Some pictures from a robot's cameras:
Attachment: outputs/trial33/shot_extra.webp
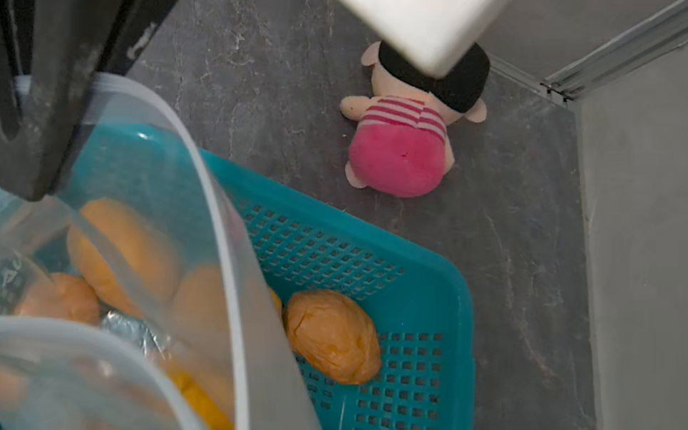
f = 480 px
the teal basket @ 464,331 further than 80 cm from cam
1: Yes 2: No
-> 2: No
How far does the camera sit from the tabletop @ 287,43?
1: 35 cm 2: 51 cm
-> 2: 51 cm
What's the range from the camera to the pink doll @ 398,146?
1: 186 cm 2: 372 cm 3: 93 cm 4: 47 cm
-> 4: 47 cm
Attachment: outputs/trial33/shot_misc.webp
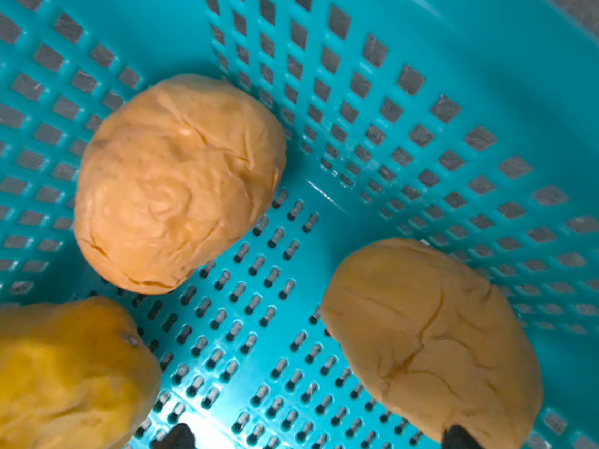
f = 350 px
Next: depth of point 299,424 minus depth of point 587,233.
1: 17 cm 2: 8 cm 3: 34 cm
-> 2: 8 cm
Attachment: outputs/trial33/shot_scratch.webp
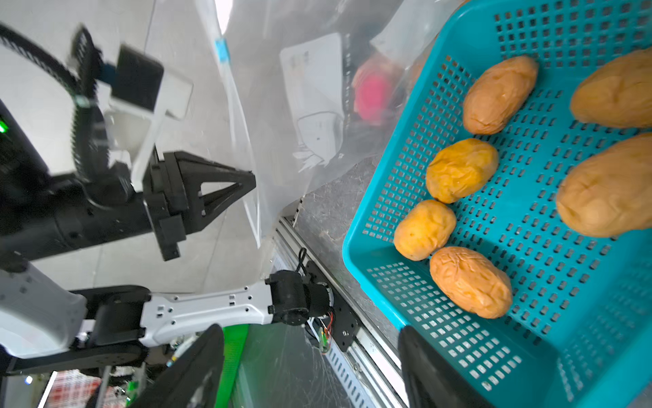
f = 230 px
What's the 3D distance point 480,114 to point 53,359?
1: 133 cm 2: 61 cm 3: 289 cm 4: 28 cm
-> 2: 61 cm
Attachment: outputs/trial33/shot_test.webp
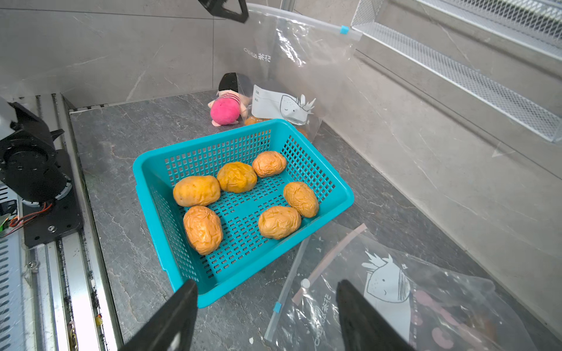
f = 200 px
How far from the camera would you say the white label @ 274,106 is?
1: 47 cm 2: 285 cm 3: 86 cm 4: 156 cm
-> 1: 47 cm
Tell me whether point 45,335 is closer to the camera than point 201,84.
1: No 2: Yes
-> 2: Yes
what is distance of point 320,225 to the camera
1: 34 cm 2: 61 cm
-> 1: 34 cm
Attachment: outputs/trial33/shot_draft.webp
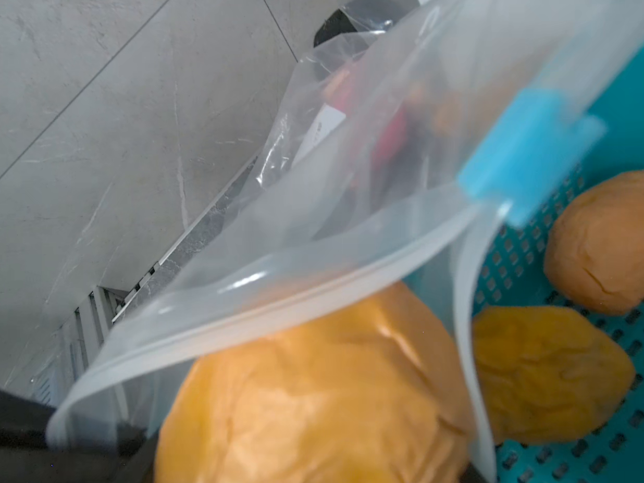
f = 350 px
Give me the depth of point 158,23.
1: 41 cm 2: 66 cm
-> 1: 41 cm
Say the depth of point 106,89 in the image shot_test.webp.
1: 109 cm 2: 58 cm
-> 2: 58 cm
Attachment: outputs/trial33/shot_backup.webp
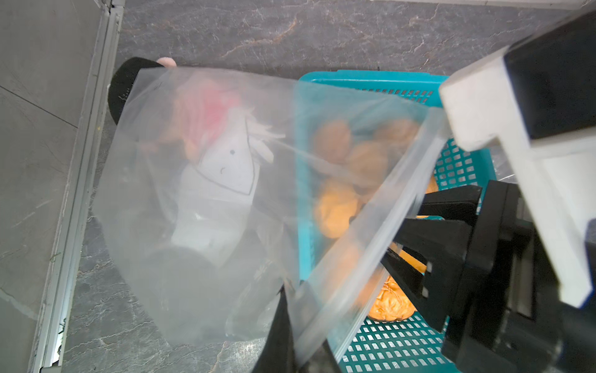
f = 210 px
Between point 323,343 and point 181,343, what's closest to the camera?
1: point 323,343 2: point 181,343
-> 1: point 323,343
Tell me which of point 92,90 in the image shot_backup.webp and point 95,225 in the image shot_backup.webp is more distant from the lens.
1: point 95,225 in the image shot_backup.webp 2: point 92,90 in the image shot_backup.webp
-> 2: point 92,90 in the image shot_backup.webp
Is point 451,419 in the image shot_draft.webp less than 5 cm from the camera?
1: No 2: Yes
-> 1: No
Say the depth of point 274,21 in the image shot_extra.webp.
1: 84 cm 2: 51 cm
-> 2: 51 cm
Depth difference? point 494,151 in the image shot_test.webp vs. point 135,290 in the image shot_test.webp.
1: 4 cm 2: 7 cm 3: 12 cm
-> 3: 12 cm
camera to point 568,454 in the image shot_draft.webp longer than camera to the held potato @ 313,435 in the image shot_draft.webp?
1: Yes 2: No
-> 1: Yes
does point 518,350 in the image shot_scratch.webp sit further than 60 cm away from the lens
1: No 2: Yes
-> 1: No
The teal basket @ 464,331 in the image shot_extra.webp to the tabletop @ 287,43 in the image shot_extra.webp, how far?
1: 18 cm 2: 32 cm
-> 2: 32 cm
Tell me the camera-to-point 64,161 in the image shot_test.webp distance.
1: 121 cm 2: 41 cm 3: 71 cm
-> 2: 41 cm
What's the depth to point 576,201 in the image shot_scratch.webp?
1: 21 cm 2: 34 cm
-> 1: 21 cm
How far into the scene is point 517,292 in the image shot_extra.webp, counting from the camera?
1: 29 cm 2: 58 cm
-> 2: 58 cm
